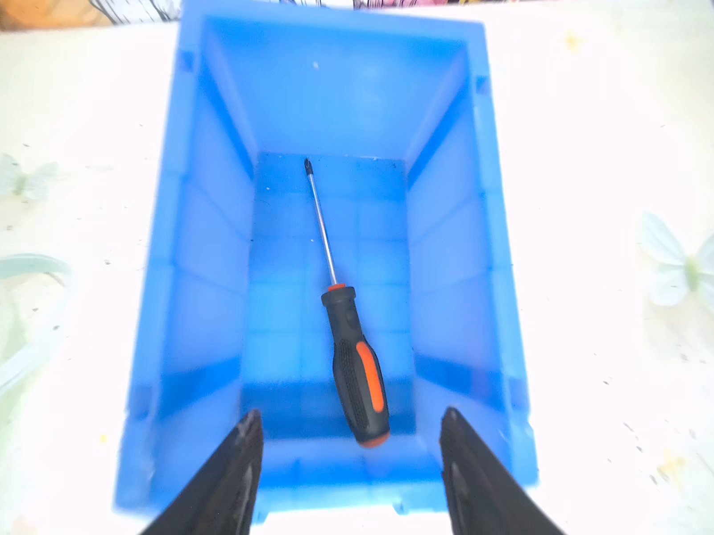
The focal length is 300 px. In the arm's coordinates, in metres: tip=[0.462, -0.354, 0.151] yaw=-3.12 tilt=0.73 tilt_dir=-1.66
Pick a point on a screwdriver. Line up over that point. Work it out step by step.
Screwdriver: at (355, 365)
Spot straight below the gripper: (334, 385)
Gap right in the image ≈ 0.012 m
Gap up in the image ≈ 0.013 m
Image right, in the arm's axes = (cos(yaw), sin(yaw)) = (cos(-3.12), sin(-3.12)) = (-1.000, -0.022)
Image up, in the arm's axes = (-sin(yaw), cos(yaw)) = (0.022, -1.000)
Move = gap right × image right + gap up × image up = 0.012 × (-1.000, -0.022) + 0.013 × (0.022, -1.000) = (-0.012, -0.013) m
New position = tip + move = (0.462, -0.354) + (-0.012, -0.013) = (0.450, -0.367) m
Distance to move = √((-0.012)² + (-0.013)²) = 0.018 m
Lined up already (within 0.02 m)? 0.018 < 0.02, so yes
